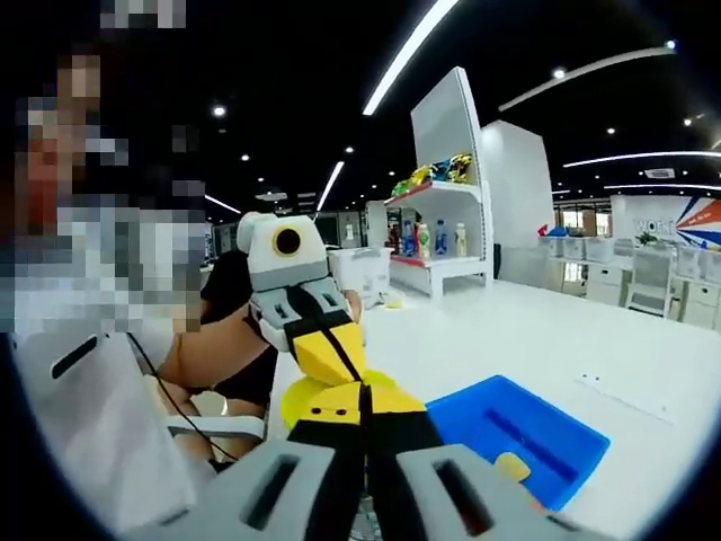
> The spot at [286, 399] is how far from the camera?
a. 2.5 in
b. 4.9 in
b.
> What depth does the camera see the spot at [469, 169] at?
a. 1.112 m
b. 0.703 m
a.
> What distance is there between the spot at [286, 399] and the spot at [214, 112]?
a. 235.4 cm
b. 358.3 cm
b.
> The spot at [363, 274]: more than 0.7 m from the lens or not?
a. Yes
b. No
a.
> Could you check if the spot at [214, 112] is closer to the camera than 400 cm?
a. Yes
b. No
a.
